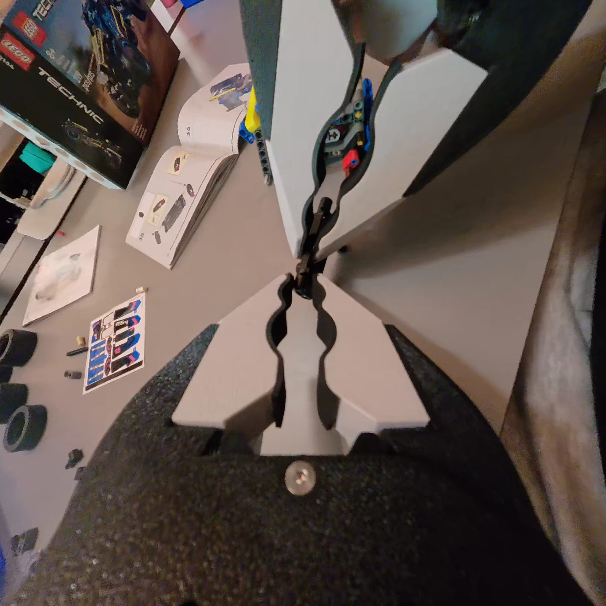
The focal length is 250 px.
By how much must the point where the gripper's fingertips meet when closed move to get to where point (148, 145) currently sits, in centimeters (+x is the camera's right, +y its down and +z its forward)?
(-21.6, -20.6, 20.2)

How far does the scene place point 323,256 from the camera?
14.1 cm

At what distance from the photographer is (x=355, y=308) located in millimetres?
105

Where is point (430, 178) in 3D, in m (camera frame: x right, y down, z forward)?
(0.048, -0.047, 0.096)

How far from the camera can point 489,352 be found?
12.7 centimetres

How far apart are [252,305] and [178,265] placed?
0.584 feet

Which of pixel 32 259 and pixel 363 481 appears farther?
pixel 32 259

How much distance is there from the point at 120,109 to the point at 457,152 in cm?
41.2

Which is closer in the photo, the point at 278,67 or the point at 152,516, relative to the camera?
the point at 152,516

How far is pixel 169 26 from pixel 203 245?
52.8 centimetres

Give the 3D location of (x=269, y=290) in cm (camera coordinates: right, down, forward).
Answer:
(-1.5, -0.6, 11.7)

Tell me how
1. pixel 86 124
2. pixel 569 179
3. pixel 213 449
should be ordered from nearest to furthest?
pixel 213 449
pixel 569 179
pixel 86 124

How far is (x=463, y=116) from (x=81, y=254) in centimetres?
42.5

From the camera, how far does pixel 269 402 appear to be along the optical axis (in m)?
0.069

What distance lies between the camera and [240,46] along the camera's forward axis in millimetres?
331

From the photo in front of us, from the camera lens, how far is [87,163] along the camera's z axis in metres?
0.298

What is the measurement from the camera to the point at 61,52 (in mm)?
267

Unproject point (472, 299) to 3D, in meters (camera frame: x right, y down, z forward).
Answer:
(0.091, -0.002, 0.137)

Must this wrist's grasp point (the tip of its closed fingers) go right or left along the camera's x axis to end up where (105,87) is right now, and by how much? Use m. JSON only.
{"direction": "left", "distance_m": 0.236}

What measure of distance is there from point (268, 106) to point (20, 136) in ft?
1.442

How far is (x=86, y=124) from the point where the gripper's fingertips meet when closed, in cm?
34.3

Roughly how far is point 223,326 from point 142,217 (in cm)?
27.0

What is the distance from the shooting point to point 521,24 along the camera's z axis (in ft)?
0.216

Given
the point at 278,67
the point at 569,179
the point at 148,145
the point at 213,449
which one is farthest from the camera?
the point at 148,145

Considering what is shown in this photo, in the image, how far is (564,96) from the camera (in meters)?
0.148

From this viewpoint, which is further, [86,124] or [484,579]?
[86,124]

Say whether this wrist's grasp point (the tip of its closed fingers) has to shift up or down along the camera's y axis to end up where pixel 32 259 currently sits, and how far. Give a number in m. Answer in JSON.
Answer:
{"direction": "up", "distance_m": 0.055}
